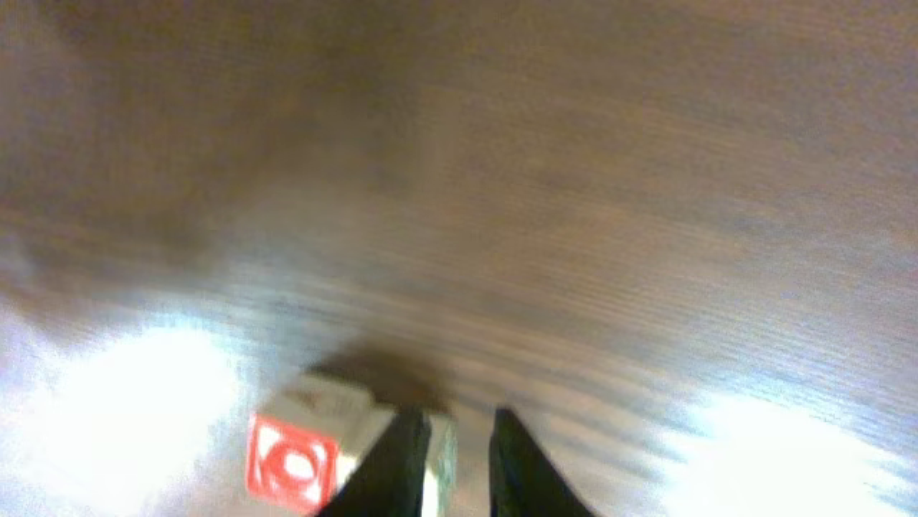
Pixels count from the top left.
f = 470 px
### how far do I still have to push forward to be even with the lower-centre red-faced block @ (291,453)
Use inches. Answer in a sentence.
The forward offset of the lower-centre red-faced block @ (291,453) from the gripper's fingertips along the gripper's axis is 1.2 inches.

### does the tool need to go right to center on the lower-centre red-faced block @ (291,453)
No

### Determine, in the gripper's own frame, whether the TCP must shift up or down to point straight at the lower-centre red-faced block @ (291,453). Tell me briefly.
Go down.

